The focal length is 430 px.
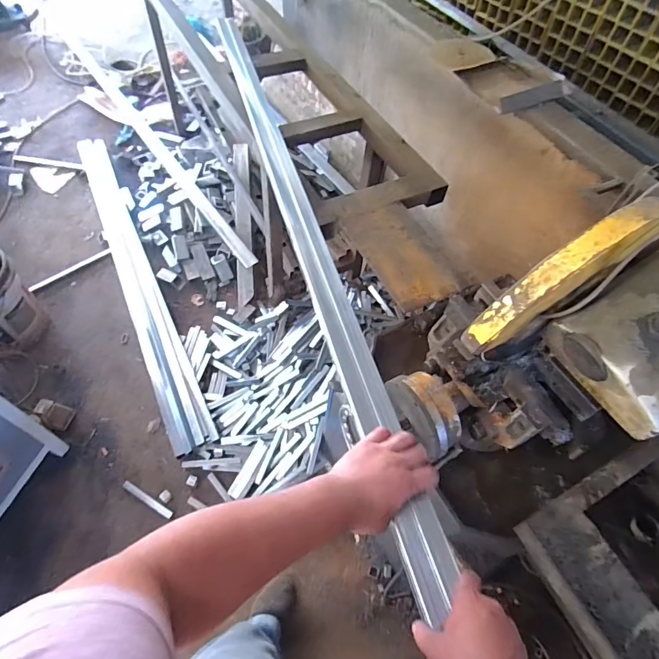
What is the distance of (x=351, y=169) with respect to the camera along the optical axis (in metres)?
2.20

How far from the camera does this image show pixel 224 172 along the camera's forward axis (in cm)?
192.9

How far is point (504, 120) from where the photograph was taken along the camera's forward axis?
4.865 ft

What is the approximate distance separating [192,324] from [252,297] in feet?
0.86

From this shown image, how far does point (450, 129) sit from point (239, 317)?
1112 mm

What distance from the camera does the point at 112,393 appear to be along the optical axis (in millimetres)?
1536

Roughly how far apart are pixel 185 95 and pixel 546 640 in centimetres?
258.1

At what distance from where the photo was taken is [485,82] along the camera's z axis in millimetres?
1400

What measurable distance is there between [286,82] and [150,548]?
98.19 inches

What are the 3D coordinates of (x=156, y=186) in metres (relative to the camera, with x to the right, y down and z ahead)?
(-0.800, -0.660, 1.985)

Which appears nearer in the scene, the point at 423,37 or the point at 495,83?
the point at 495,83

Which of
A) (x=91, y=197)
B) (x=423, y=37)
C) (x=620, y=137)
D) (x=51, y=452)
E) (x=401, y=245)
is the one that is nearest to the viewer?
(x=401, y=245)

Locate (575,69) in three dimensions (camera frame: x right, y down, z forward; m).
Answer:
(1.124, -1.189, 1.962)

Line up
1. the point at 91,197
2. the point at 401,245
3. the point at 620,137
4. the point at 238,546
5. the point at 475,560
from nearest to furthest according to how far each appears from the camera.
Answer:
1. the point at 238,546
2. the point at 475,560
3. the point at 401,245
4. the point at 620,137
5. the point at 91,197

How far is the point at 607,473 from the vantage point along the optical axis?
2.374ft

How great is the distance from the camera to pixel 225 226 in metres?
1.72

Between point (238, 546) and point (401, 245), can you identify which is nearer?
point (238, 546)

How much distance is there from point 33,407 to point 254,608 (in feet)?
3.18

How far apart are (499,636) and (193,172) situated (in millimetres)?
2008

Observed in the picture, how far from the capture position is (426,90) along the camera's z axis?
1.68m

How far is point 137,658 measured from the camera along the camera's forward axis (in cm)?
25.7

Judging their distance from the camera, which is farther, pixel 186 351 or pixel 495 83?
pixel 186 351

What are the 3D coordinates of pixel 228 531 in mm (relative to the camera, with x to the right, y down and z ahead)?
(-97, 194, 411)
